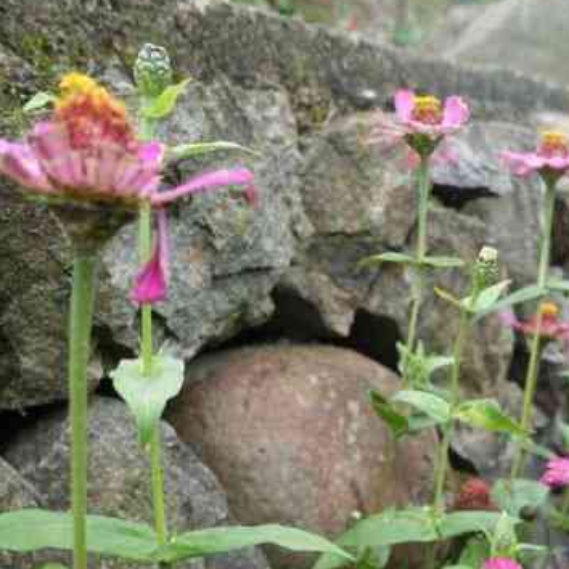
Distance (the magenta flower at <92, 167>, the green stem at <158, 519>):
12 centimeters
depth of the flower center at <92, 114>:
30 centimeters
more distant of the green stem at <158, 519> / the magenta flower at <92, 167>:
the green stem
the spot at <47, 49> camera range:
48 centimeters
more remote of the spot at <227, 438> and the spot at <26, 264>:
the spot at <227, 438>
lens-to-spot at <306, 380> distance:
59 centimeters
